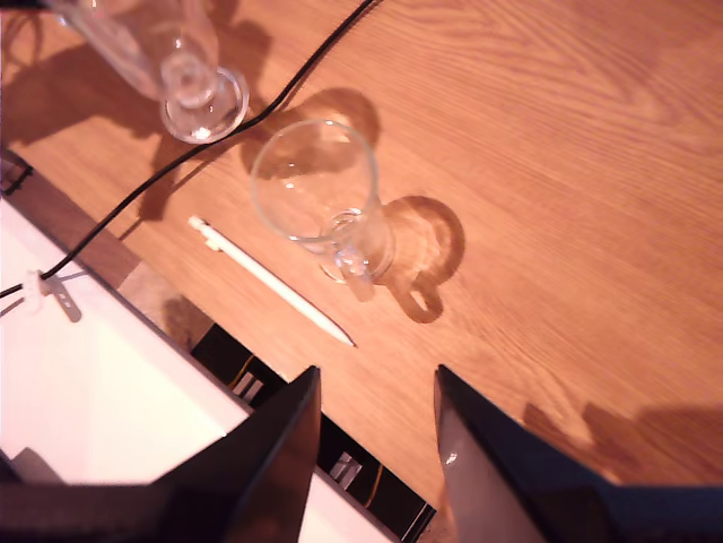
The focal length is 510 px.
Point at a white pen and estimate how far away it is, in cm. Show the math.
Position in the image: (217, 242)
Endpoints: (189, 220), (351, 345)
Span in pixels = sqrt((351 - 189)^2 + (345 - 220)^2) = 205 px
True span: about 14.8 cm
Distance = focal length * true span / span in pixels = 510 * 14.8 / 205 = 36.8 cm
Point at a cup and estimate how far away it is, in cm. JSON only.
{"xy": [320, 217], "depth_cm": 35.9}
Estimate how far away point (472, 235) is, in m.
0.339
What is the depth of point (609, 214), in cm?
32.9
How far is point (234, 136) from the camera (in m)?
0.385
